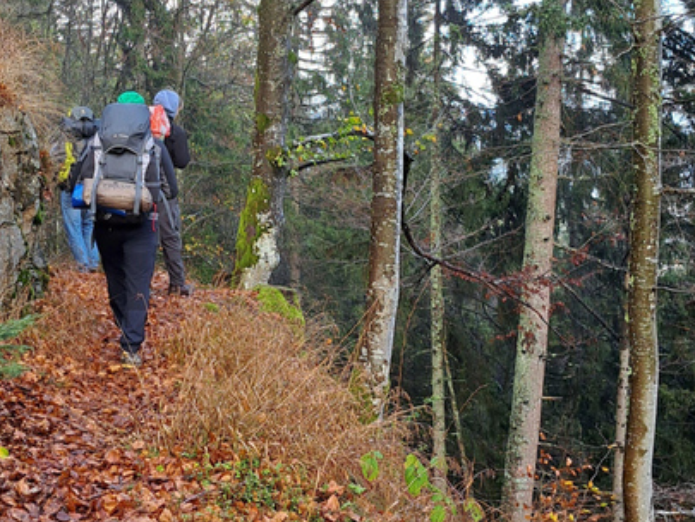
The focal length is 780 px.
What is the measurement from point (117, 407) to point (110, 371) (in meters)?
0.79

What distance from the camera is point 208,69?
756 inches

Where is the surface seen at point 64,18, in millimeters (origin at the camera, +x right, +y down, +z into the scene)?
(-8019, -6884, 21178)

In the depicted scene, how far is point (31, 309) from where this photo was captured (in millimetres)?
6714

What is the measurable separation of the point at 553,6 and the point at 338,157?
518cm

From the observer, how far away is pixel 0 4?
31.3 ft

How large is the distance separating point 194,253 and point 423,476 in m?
13.9

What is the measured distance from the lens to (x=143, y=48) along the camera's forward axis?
17.8 meters

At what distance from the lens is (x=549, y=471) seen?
48.0 ft

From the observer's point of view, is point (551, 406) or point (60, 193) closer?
point (60, 193)

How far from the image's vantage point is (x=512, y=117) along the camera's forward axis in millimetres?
15519

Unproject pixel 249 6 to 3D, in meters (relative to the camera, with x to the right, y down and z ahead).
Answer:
(-2.33, -6.03, 18.09)

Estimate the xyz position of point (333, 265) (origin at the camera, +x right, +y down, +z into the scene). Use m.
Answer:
(-0.37, 0.10, 19.27)

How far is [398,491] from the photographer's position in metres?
4.92

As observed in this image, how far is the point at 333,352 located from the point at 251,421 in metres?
1.78

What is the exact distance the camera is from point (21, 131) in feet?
23.5

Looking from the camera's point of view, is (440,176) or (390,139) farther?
(440,176)

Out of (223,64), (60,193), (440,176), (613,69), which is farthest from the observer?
(223,64)

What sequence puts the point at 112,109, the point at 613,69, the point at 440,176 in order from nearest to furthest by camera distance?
the point at 112,109 → the point at 613,69 → the point at 440,176

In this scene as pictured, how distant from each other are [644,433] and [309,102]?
16.5 metres

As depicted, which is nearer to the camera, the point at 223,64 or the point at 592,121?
the point at 592,121

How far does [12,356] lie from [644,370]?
519cm

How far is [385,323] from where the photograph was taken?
22.0 feet
